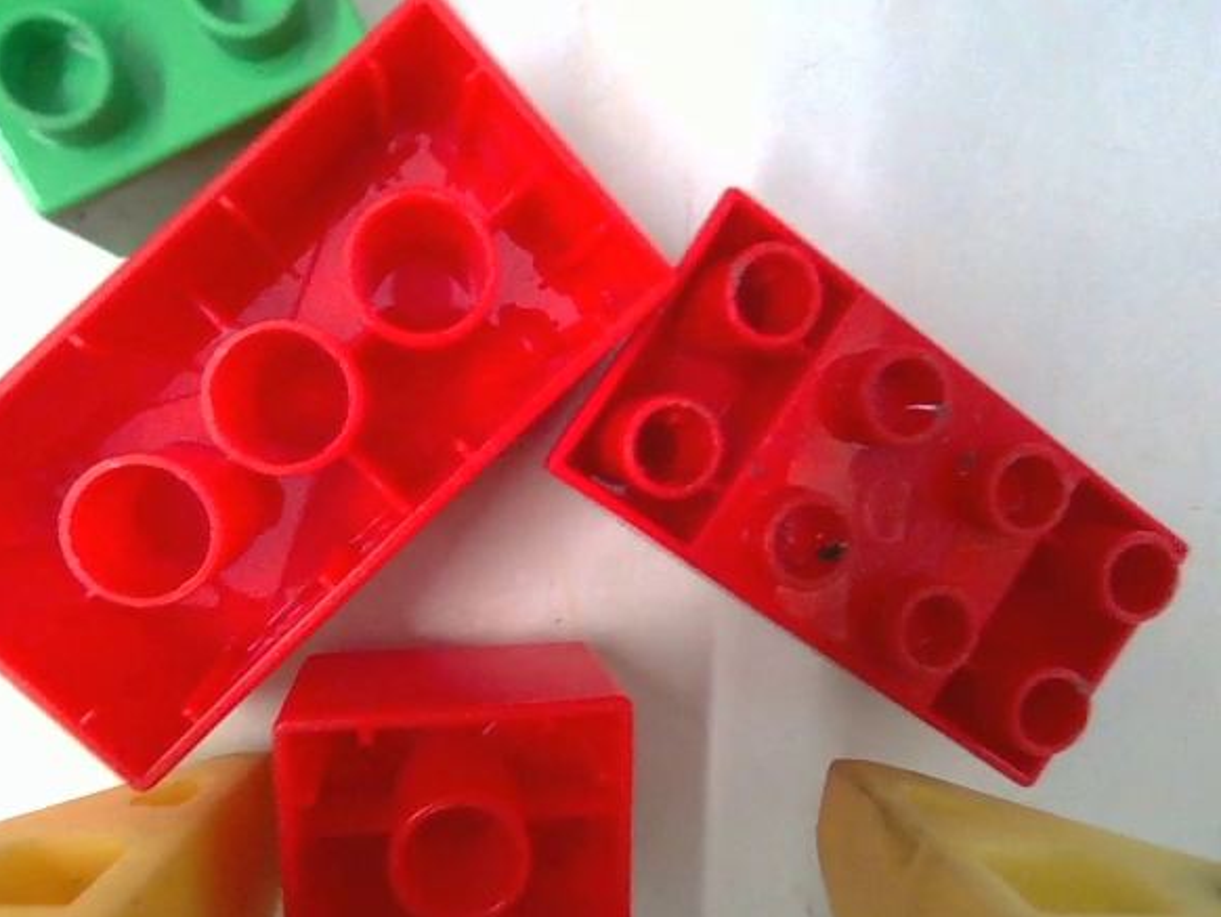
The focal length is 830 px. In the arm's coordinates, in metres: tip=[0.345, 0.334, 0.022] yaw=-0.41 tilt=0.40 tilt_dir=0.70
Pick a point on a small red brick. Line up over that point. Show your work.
Small red brick: pixel (456, 804)
Where the gripper would land: (557, 796)
Offset right in the image ≈ -0.013 m
Offset up in the image ≈ 0.011 m
Image right, in the arm's axes = (cos(yaw), sin(yaw)) = (cos(-0.41), sin(-0.41)) = (0.917, -0.399)
Image up, in the arm's axes = (-sin(yaw), cos(yaw)) = (0.399, 0.917)
Move = offset right * image right + offset up * image up = -0.013 * (0.917, -0.399) + 0.011 * (0.399, 0.917) = (-0.008, 0.015) m
Goal = tip + move = (0.345, 0.334) + (-0.008, 0.015) = (0.337, 0.349) m
Length of the move = sqrt((-0.008)^2 + 0.015^2) = 0.017 m
Lined up to begin with (within 0.02 m)? 0.017 < 0.02, so yes
